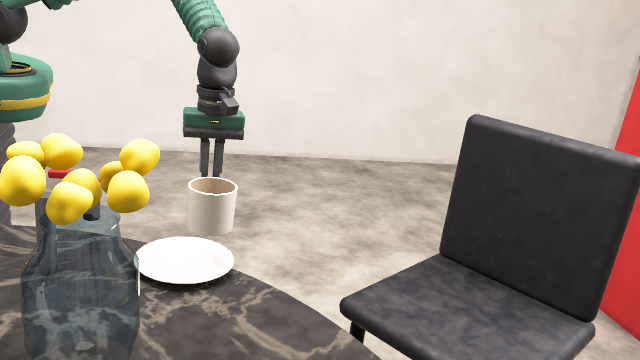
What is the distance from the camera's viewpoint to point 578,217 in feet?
4.71

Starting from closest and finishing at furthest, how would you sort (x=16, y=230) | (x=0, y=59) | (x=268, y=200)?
(x=0, y=59), (x=16, y=230), (x=268, y=200)

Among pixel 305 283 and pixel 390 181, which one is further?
pixel 390 181

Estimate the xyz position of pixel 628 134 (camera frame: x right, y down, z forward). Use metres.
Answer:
(1.416, -0.209, 2.496)

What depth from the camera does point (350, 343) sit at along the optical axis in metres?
0.89

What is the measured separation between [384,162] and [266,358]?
3.77 meters

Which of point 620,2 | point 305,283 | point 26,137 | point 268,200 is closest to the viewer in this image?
point 305,283

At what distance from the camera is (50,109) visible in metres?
3.81

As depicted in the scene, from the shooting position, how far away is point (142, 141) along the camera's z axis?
27.30 inches

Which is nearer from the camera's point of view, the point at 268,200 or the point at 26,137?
the point at 268,200

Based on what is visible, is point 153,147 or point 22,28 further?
point 22,28

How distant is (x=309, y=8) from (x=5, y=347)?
139.70 inches

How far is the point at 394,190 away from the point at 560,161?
8.044 feet

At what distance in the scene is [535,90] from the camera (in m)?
4.65

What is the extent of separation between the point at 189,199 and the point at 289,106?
3273 mm

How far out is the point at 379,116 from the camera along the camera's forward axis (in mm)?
4404

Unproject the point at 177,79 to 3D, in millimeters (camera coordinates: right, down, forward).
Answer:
(-1032, -728, 3937)

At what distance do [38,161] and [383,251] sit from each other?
238.2 centimetres

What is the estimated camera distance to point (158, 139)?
405.6 cm

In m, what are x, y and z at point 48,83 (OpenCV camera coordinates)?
(-0.568, -0.202, 1.137)

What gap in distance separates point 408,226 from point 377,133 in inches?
52.43

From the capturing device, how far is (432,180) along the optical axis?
4222mm

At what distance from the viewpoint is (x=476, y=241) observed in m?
1.65
